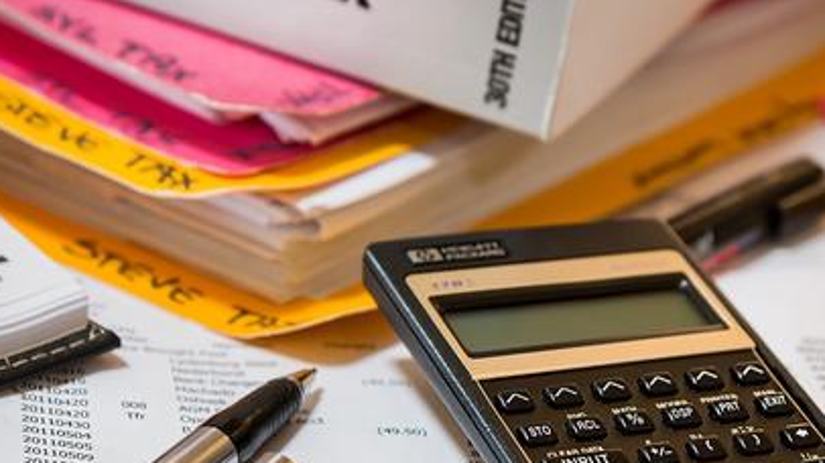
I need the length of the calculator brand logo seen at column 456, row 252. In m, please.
approx. 0.021 m
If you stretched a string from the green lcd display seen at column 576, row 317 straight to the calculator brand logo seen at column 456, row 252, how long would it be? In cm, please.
approx. 2.9 cm
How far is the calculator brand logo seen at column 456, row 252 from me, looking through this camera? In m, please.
approx. 0.488 m
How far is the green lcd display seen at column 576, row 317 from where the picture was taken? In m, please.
approx. 0.484 m
